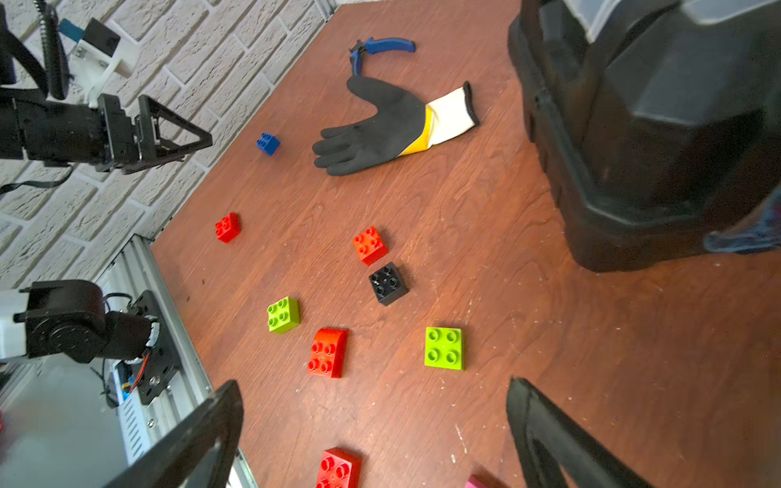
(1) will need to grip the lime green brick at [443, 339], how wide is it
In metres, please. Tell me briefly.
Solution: Close to 0.031 m.
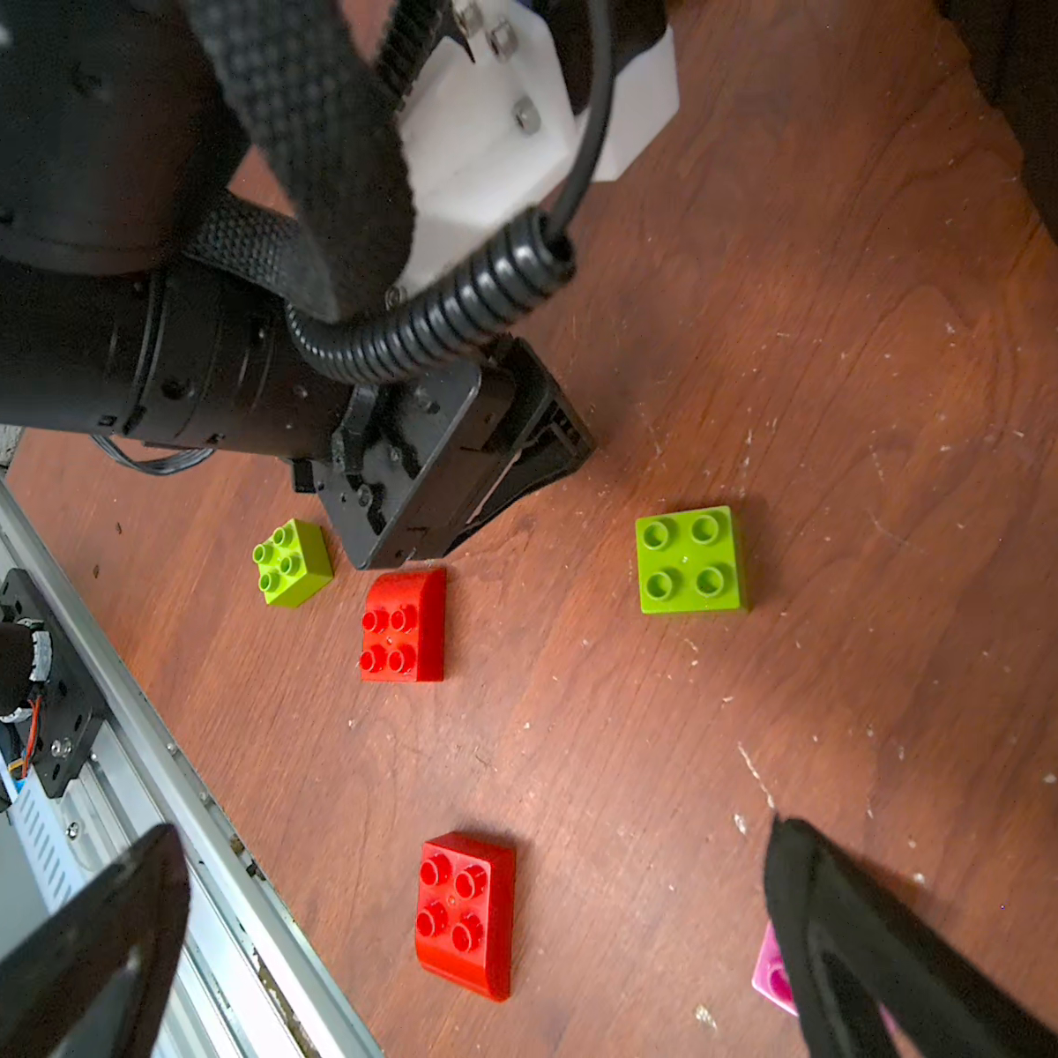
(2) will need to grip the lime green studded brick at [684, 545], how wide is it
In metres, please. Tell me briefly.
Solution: Close to 0.032 m.
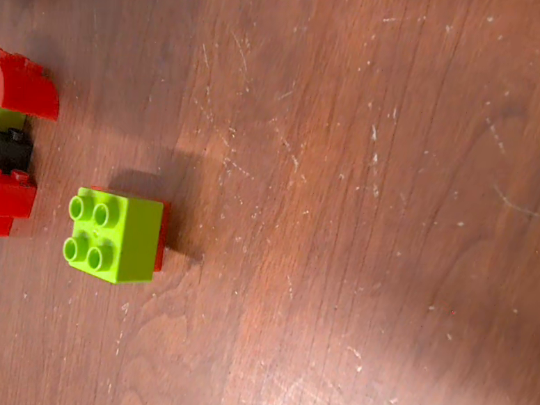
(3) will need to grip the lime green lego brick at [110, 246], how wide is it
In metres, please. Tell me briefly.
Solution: Close to 0.035 m.
